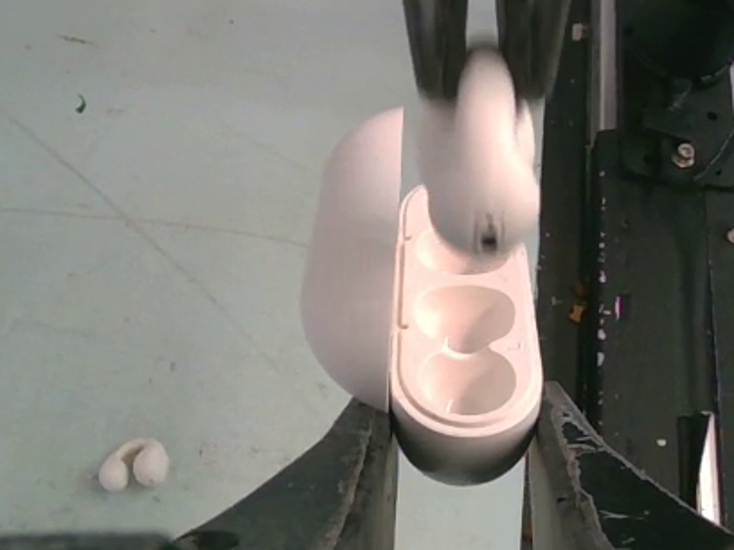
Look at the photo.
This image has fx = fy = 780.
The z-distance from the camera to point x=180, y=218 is 41 centimeters.
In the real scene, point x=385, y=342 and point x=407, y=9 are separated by 5 centimeters, point to point.
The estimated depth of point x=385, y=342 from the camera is 12 centimeters.
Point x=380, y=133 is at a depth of 14 centimeters.
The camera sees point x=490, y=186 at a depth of 9 centimeters.
